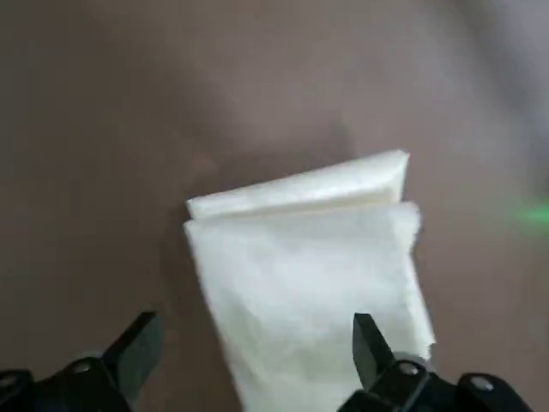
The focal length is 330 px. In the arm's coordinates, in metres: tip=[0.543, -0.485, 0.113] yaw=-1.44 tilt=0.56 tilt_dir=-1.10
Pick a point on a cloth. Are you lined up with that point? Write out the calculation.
Cloth: at (300, 252)
Where the gripper would land: (193, 284)
Gap right in the picture ~ 0.062 m
Gap up in the picture ~ 0.025 m
Picture right, in the arm's axes = (cos(yaw), sin(yaw)) = (cos(-1.44), sin(-1.44)) = (0.130, -0.991)
Picture up, in the arm's axes = (-sin(yaw), cos(yaw)) = (0.991, 0.130)
Move = gap right * picture right + gap up * picture up = 0.062 * (0.130, -0.991) + 0.025 * (0.991, 0.130) = (0.033, -0.058) m
Target = tip + move = (0.543, -0.485) + (0.033, -0.058) = (0.576, -0.543) m
Length of the move = sqrt(0.033**2 + (-0.058)**2) = 0.067 m
Lined up (within 0.02 m)? 0.067 >= 0.02, so no
